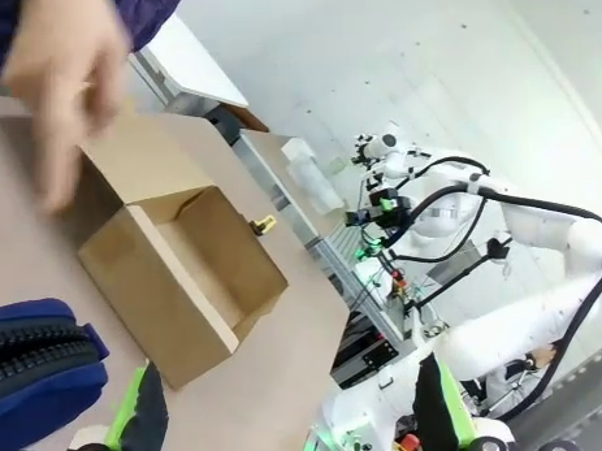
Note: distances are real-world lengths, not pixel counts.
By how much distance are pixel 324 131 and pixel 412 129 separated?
2.153 feet

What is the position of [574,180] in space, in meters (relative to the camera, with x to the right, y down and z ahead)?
(2.070, -0.342, 3.152)

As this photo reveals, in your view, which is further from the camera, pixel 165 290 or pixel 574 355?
pixel 574 355

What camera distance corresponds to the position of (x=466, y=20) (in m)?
3.11

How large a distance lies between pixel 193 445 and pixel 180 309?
0.14 m

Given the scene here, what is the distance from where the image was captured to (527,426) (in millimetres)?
3183

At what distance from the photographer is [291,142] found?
241.9 cm

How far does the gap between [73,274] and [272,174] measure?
155.8cm

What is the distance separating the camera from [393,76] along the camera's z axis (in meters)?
3.29

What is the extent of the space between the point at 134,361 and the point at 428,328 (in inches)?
79.64

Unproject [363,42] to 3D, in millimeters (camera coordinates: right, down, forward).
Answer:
(476, -1346, 3287)

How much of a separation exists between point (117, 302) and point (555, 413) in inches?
145.22

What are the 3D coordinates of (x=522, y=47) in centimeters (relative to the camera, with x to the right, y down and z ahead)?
(164.9, -130.1, 305.6)

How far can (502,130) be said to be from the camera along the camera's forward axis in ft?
10.52

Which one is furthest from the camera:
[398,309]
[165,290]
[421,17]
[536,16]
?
[421,17]

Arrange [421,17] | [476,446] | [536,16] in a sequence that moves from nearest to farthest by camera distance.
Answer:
[476,446] < [536,16] < [421,17]

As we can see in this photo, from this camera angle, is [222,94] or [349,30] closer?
[222,94]

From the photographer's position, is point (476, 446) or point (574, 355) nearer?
point (476, 446)

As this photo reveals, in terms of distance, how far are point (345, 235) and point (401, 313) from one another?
48.9 cm

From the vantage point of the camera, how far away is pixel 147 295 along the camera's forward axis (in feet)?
1.46

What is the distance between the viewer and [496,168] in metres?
3.27

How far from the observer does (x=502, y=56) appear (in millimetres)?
3103

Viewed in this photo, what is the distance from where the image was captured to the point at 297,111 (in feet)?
11.42
